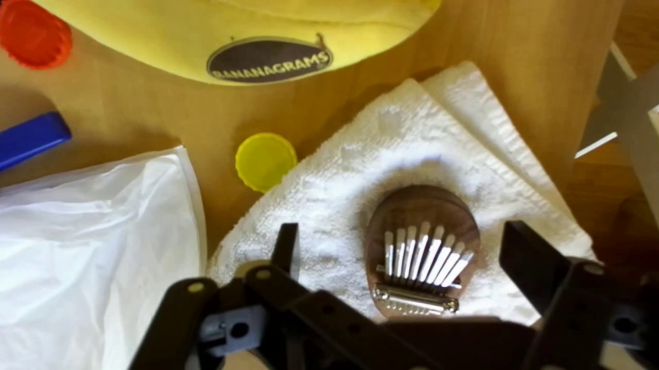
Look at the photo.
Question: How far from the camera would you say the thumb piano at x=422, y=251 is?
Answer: The thumb piano at x=422, y=251 sits about 16.7 cm away.

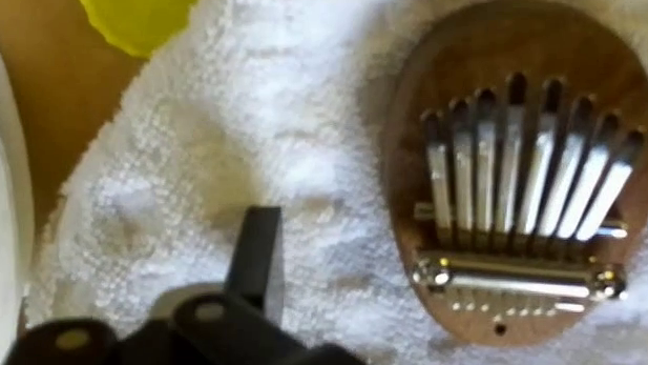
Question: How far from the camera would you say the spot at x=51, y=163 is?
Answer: The spot at x=51, y=163 sits about 18.7 cm away.

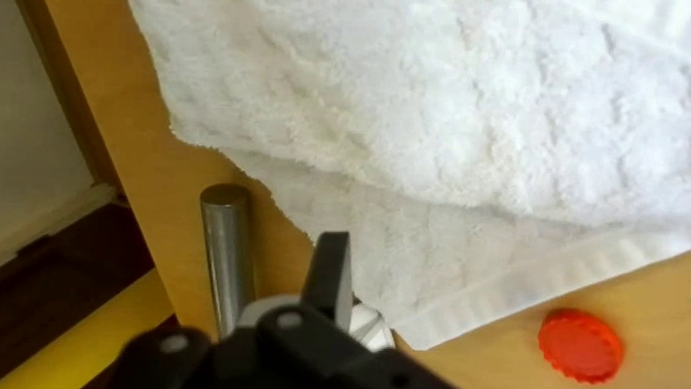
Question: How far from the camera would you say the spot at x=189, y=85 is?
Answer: The spot at x=189, y=85 sits about 22.0 cm away.

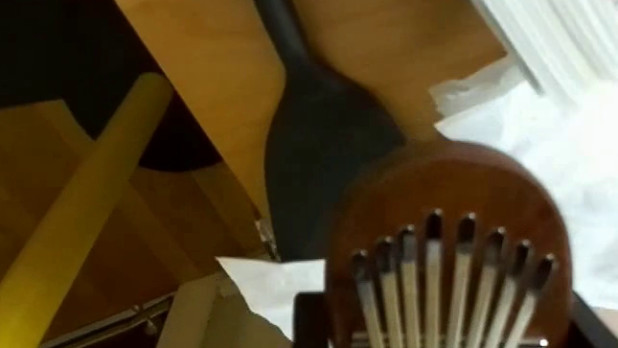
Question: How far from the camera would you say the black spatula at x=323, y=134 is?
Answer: The black spatula at x=323, y=134 sits about 38.6 cm away.

